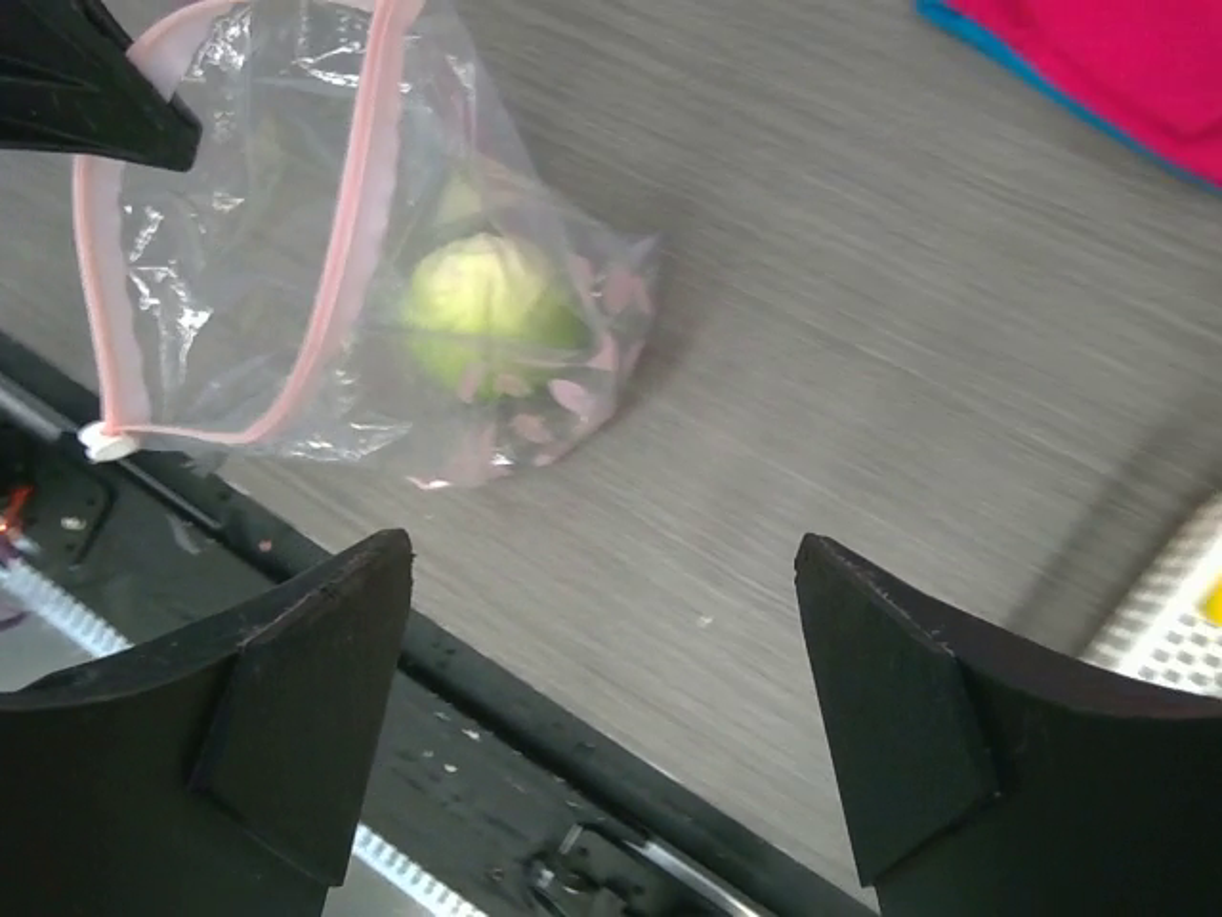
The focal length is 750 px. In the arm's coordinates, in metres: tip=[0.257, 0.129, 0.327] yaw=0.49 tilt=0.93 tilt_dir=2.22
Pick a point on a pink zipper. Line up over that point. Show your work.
Pink zipper: at (163, 52)
Where the gripper would land: (719, 506)
Error right in the image ≈ -0.149 m
Error up in the image ≈ 0.145 m
Image right, in the arm's axes = (cos(yaw), sin(yaw)) = (cos(0.49), sin(0.49)) = (0.882, 0.471)
Image up, in the arm's axes = (-sin(yaw), cos(yaw)) = (-0.471, 0.882)
Move = error right × image right + error up × image up = -0.149 × (0.882, 0.471) + 0.145 × (-0.471, 0.882) = (-0.200, 0.058) m
Target = tip + move = (0.257, 0.129) + (-0.200, 0.058) = (0.057, 0.187) m
Distance to move = √((-0.200)² + 0.058²) = 0.208 m
Lined up to begin with (within 0.02 m)? 0.208 ≥ 0.02, so no
